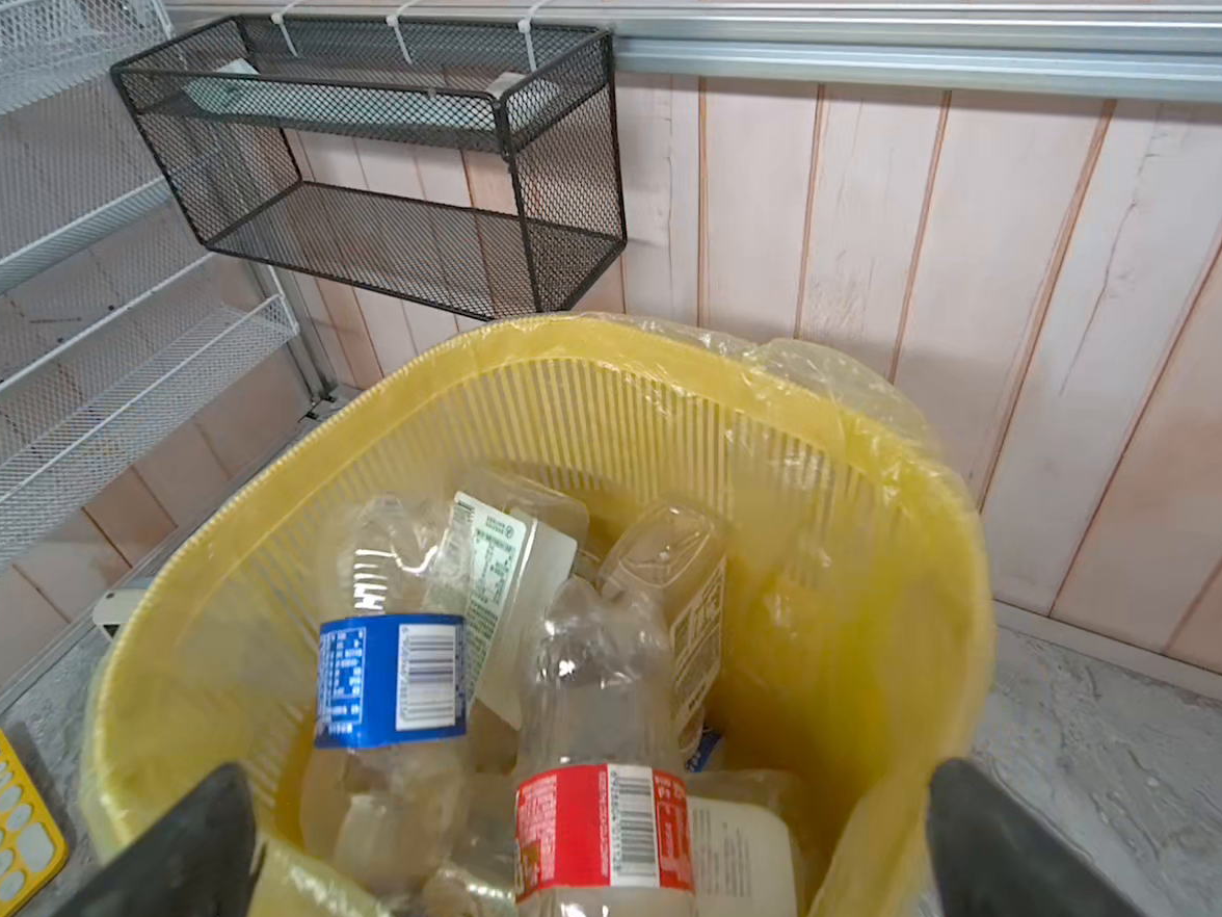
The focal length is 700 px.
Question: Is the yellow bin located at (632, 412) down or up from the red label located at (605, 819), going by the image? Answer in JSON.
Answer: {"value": "up"}

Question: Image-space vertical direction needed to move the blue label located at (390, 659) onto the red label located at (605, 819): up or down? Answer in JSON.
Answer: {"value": "down"}

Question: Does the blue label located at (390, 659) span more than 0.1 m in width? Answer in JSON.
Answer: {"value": false}

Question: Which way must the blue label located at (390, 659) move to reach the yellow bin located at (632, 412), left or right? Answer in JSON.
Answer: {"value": "right"}

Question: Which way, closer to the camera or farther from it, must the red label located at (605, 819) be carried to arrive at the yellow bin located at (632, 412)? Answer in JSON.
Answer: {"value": "farther"}

